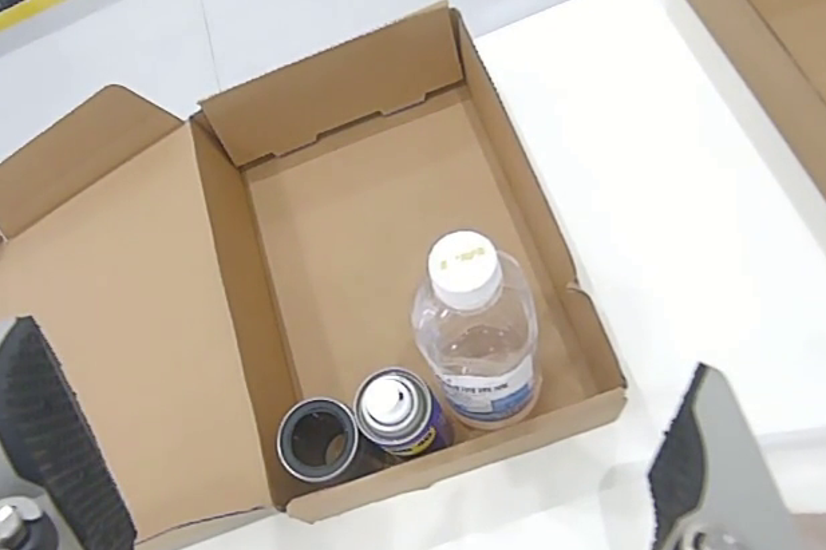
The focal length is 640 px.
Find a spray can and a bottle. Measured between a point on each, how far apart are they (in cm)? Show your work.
Spray can: pixel (400, 415), depth ≈ 33.9 cm
Bottle: pixel (477, 332), depth ≈ 29.6 cm
Gap across the image ≈ 5.5 cm
Depth gap = 33.9 − 29.6 = 4.3 cm
Total distance = √(gap across the image² + depth gap²) = √(5.5² + 4.3²) = 7.0 cm
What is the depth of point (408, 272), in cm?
47.9
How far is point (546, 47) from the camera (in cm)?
51.9
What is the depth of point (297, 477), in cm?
37.7
